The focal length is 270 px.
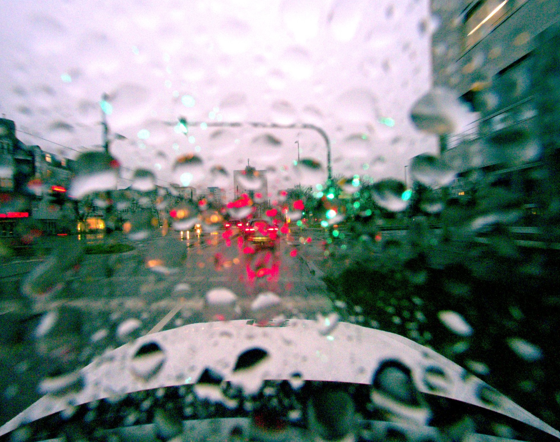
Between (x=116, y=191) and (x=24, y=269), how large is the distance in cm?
7183

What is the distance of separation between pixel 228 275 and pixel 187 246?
40904mm

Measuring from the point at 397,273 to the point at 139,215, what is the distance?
82140 millimetres

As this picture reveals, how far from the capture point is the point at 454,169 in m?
13.7

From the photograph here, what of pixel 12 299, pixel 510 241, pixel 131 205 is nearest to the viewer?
pixel 12 299

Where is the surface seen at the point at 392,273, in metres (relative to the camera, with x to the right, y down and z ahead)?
(2.59, 1.20, 6.36)

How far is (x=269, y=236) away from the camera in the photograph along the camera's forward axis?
12854 mm

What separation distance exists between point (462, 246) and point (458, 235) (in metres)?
6.81

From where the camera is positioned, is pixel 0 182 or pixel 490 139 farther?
pixel 0 182

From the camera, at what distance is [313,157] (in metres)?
10.9

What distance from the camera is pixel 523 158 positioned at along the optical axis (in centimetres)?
1058

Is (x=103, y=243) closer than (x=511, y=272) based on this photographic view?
No

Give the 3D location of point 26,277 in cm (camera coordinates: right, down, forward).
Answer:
(-713, 156, 701)

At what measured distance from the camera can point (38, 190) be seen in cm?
4568

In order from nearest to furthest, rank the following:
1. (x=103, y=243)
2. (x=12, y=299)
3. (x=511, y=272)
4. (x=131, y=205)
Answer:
(x=12, y=299) < (x=511, y=272) < (x=103, y=243) < (x=131, y=205)

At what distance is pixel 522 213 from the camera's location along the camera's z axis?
10659 millimetres

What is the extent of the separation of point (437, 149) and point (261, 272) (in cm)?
1135

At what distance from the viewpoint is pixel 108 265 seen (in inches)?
533

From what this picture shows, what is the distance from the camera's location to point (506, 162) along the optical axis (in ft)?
36.6

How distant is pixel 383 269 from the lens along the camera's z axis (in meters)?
6.87

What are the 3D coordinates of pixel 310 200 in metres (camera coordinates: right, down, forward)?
(1.21, -0.82, 11.08)

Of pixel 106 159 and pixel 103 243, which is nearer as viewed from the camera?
pixel 106 159

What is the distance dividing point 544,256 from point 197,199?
55.7 m
